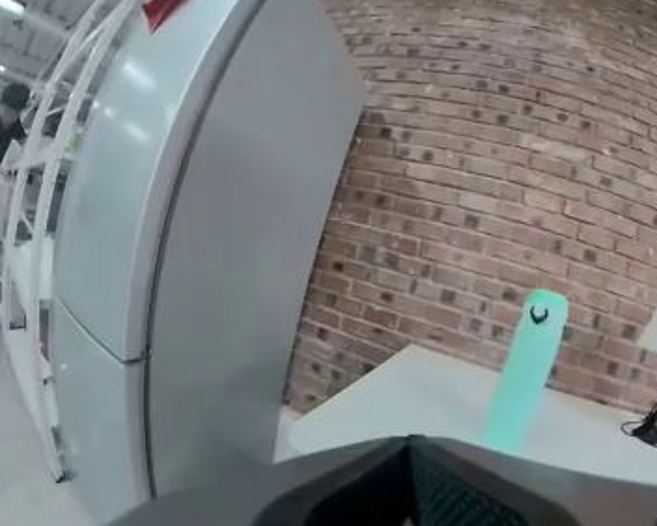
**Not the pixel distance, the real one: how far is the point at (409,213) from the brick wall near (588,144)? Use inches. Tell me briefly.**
Just about 23.6 inches.

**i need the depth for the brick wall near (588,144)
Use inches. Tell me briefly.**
That's 23.1 inches.

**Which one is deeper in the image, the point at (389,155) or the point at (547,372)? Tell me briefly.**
It's the point at (389,155).

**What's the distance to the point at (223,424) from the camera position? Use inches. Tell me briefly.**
Estimated at 25.4 inches.

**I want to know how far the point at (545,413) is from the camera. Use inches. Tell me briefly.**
The camera is 15.7 inches from the point at (545,413).

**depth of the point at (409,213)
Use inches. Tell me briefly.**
32.4 inches, roughly.

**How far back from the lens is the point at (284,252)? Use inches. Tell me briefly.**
It's roughly 29.2 inches from the lens.

